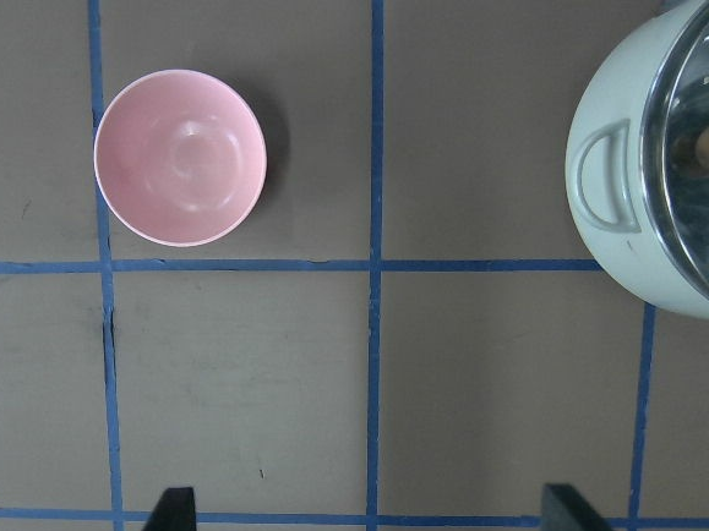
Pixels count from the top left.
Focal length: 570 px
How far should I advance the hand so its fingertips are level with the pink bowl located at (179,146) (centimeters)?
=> approximately 34 centimeters
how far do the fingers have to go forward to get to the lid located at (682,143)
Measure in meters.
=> approximately 0.28 meters
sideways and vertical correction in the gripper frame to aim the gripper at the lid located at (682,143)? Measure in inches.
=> right: 10 inches, then up: 6 inches
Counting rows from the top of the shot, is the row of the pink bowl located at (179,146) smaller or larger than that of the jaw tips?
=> smaller
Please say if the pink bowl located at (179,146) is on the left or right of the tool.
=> left
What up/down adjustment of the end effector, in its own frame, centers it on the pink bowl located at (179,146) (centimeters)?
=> up: 15 centimeters
